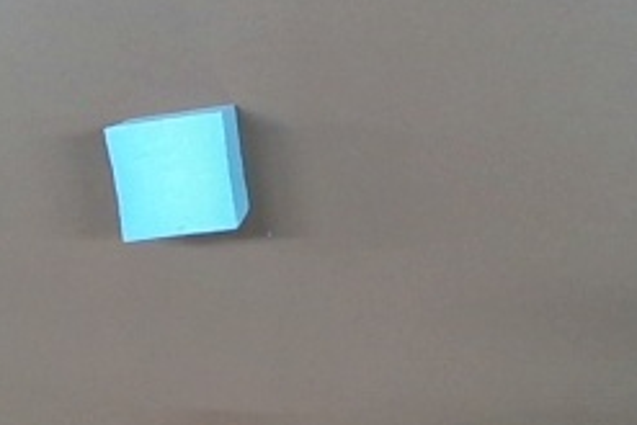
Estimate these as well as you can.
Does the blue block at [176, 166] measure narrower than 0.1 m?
Yes.
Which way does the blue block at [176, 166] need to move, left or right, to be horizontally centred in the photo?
right
